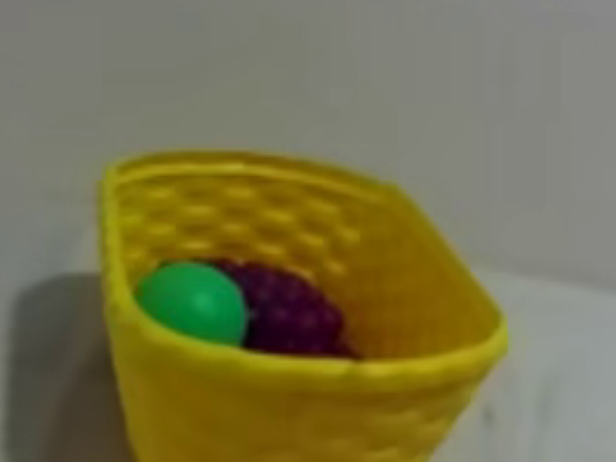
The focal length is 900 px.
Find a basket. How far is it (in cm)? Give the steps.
Location: (257, 428)
Endpoints: (111, 343), (506, 343)
Apparent size = 506 - 111 = 395 px
Real size ≈ 17.9 cm
Distance = focal length × real size / apparent size = 900 × 17.9 / 395 = 40.8 cm
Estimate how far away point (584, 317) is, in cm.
68.4
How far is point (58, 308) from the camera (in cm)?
58.5
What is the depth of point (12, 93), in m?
0.704
